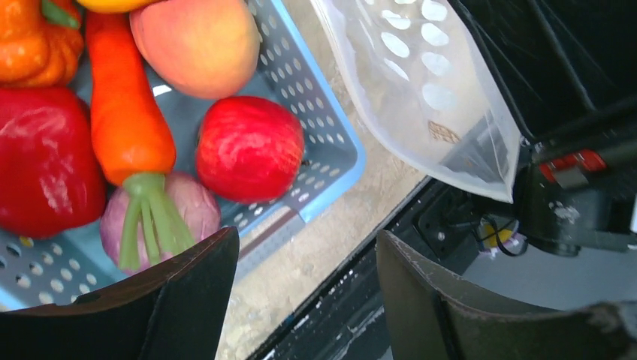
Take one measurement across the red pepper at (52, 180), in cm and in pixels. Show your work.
Real size ≈ 8.5 cm
Edge pixels: (52, 88), (52, 235)
Size in the image = 235 - 88 = 147 px
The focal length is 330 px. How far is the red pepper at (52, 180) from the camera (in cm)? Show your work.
Depth = focal length * real size / size in the image = 330 * 8.5 / 147 = 19.1 cm
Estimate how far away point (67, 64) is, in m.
0.19
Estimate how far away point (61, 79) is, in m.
0.19
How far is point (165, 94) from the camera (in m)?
0.25
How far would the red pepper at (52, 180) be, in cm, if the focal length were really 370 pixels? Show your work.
Depth = focal length * real size / size in the image = 370 * 8.5 / 147 = 21.4 cm
